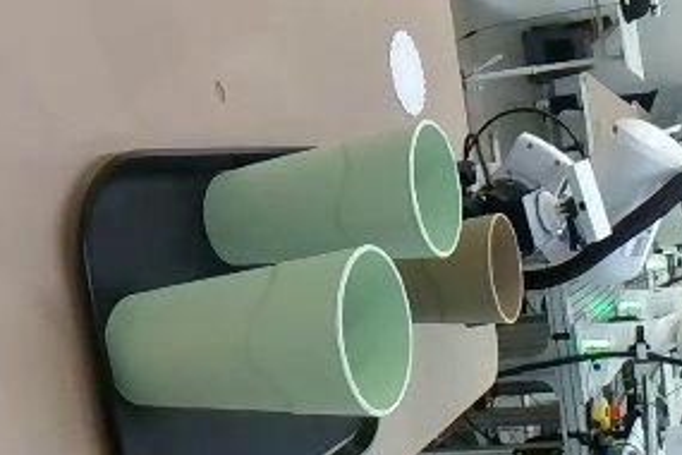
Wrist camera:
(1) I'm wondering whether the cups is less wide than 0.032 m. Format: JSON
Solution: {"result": false}
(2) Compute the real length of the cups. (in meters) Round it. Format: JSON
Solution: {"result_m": 0.17}
